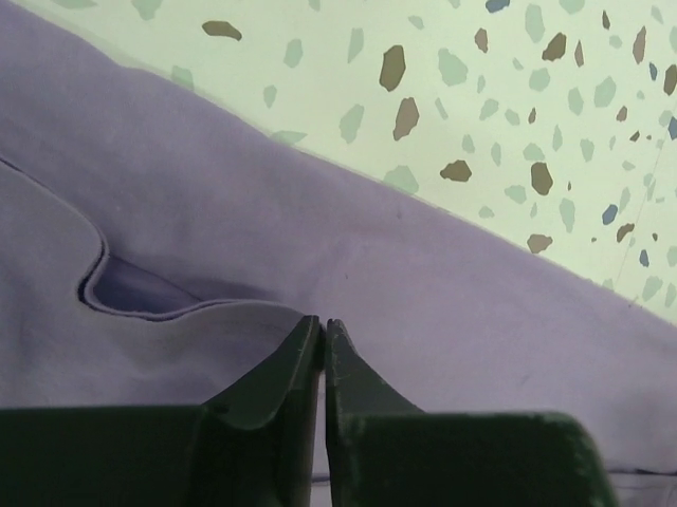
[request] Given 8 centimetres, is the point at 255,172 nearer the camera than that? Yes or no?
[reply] no
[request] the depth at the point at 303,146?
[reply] 17.5 centimetres
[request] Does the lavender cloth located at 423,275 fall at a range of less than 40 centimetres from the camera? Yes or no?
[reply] yes
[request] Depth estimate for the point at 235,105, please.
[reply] 16.0 centimetres
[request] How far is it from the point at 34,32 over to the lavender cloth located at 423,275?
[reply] 17.7 centimetres
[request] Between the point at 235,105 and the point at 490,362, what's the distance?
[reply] 19.6 centimetres
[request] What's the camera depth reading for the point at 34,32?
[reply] 12.2 centimetres
